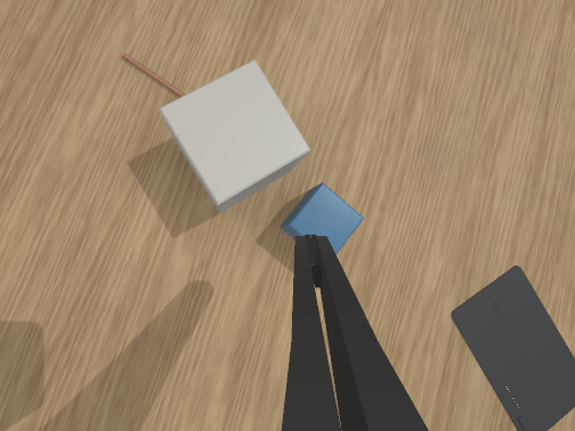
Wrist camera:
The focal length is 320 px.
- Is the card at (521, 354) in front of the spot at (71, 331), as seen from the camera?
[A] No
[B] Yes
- A
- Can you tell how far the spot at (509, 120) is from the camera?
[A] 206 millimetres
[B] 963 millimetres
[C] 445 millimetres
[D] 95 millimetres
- A
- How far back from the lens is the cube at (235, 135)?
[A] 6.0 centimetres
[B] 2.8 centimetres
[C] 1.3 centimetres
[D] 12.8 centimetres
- D
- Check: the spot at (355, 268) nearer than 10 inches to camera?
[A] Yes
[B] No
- A
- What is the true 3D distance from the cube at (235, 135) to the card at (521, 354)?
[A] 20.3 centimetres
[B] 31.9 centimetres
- A
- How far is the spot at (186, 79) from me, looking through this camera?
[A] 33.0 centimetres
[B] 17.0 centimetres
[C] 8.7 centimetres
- B
